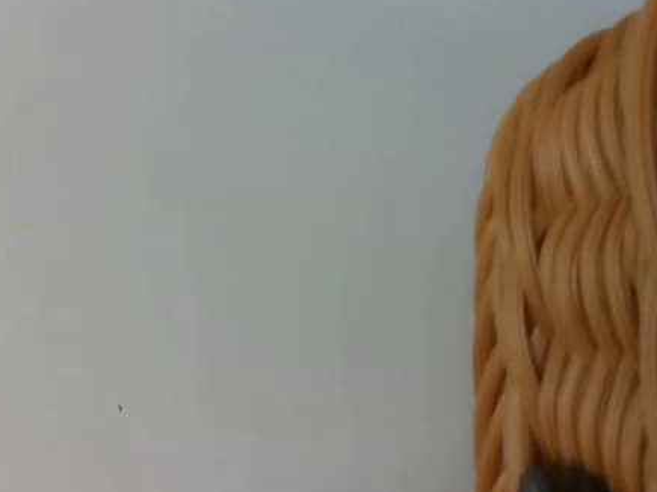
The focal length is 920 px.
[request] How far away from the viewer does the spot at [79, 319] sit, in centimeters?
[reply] Roughly 20.6 cm from the viewpoint.
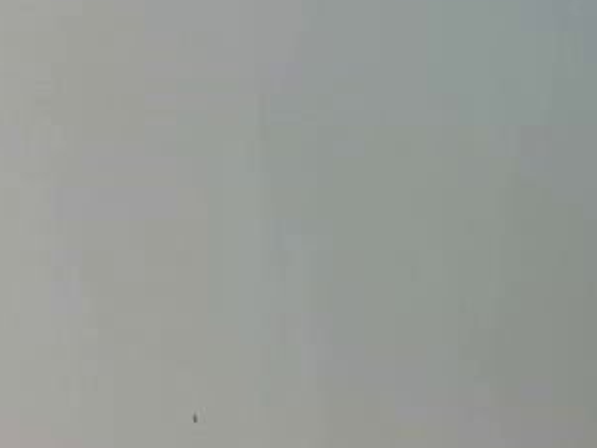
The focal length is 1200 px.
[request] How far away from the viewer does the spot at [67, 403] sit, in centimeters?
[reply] Roughly 20.3 cm from the viewpoint.
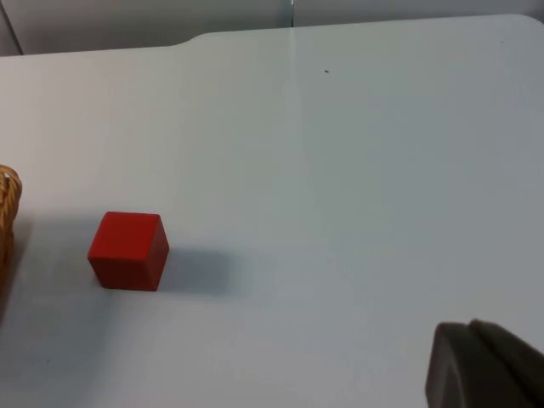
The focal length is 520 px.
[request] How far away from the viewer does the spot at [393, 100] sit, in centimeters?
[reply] Roughly 62.9 cm from the viewpoint.
